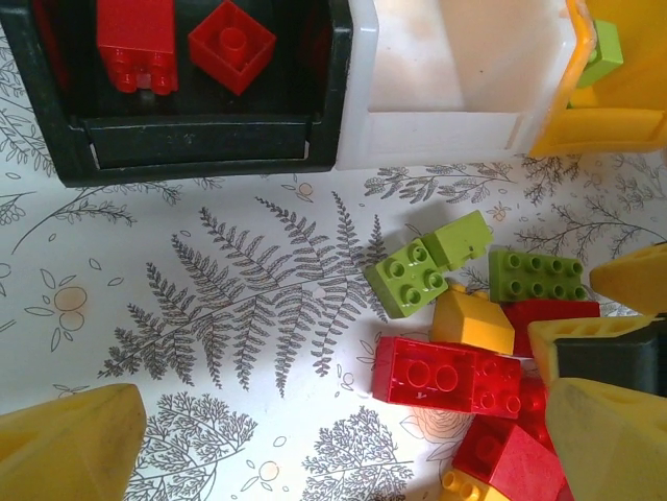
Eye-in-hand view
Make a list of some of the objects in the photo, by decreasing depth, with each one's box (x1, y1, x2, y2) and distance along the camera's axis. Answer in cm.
- green toy brick: [577, 20, 623, 88]; 27.7 cm
- white plastic bin: [337, 0, 576, 169]; 26.6 cm
- yellow plastic bin: [530, 0, 667, 157]; 25.0 cm
- green toy brick: [489, 249, 587, 302]; 24.5 cm
- yellow toy brick: [590, 243, 667, 314]; 22.6 cm
- green toy brick: [422, 211, 492, 271]; 21.5 cm
- green toy brick: [365, 239, 448, 318]; 21.3 cm
- red toy brick: [372, 337, 521, 419]; 20.7 cm
- red toy brick: [189, 0, 276, 95]; 20.6 cm
- yellow toy brick: [430, 284, 515, 355]; 20.6 cm
- red toy brick: [452, 416, 565, 501]; 19.6 cm
- yellow toy brick: [528, 316, 654, 386]; 18.7 cm
- black plastic bin: [0, 0, 352, 186]; 18.1 cm
- red toy brick: [97, 0, 178, 95]; 17.9 cm

